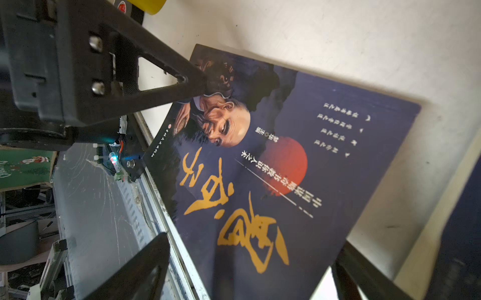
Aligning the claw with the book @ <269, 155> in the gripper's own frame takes 1.7 centimetres right and 3.1 centimetres up.
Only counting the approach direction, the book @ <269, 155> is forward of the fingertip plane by 4.0 centimetres.
